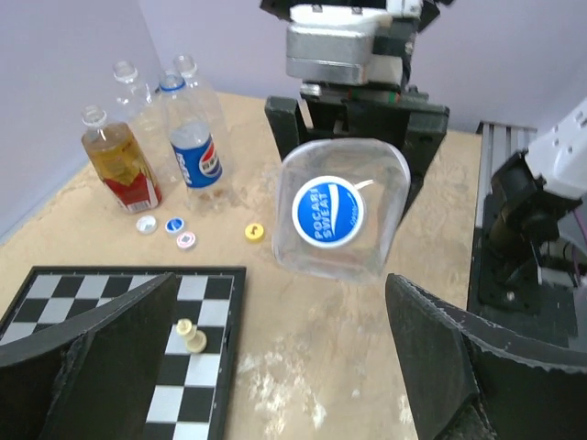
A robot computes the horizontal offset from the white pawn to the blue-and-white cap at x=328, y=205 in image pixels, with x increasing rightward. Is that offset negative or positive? positive
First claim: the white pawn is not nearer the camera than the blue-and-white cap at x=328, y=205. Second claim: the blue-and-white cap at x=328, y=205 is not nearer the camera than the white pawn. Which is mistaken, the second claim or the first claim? the second claim
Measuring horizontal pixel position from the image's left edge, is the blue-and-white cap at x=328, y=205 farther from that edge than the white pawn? yes
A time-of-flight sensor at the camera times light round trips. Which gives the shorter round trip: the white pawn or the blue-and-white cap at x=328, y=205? the blue-and-white cap
